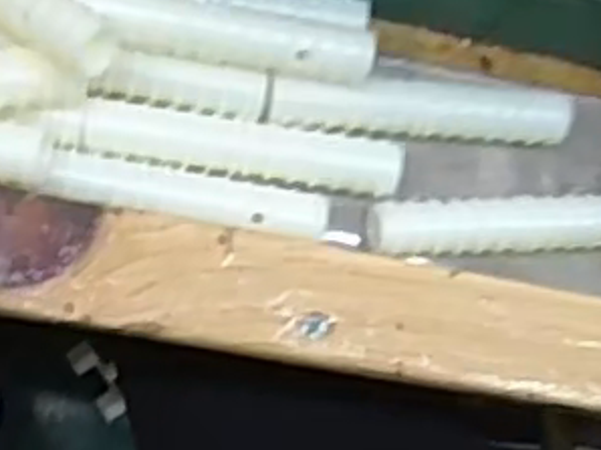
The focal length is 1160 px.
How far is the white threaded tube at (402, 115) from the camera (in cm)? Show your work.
Endpoints: (269, 99), (571, 119)
Physical size ≈ 7.8 cm
Size in the image = √((571 - 269)² + (119 - 99)²) = 303 px
Depth = focal length · physical size / size in the image = 1160 · 7.8 / 303 = 29.9 cm
